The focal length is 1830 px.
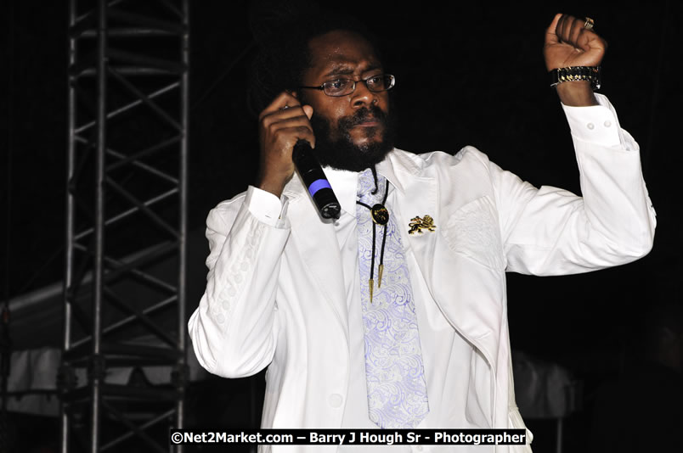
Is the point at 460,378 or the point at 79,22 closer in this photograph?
the point at 460,378

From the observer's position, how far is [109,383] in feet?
31.1

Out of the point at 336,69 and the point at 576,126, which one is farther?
the point at 336,69

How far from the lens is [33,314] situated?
11820 mm

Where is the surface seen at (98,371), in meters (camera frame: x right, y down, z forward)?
(-1.21, 0.72, 9.05)

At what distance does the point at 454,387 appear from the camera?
435cm

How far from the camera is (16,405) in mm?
12031

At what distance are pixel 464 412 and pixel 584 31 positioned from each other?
93cm

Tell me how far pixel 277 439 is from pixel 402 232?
800 millimetres

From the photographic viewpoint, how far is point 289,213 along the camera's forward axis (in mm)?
4664

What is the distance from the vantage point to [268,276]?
13.7ft

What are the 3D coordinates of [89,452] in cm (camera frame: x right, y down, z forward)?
(-127, 114, 922)

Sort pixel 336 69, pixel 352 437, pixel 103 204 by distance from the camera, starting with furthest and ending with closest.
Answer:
pixel 103 204
pixel 336 69
pixel 352 437

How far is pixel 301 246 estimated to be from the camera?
14.8 ft

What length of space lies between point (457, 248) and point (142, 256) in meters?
5.72

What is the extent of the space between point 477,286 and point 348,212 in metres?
0.68

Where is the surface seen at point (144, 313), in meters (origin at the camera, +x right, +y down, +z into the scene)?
(-1.07, 0.47, 9.92)

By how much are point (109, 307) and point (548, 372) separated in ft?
9.43

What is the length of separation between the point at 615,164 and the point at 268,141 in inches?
31.2

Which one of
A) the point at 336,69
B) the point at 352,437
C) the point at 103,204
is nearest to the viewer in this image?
the point at 352,437

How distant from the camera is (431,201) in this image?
4.73m

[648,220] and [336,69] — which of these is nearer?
[648,220]

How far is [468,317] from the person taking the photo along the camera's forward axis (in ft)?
13.8
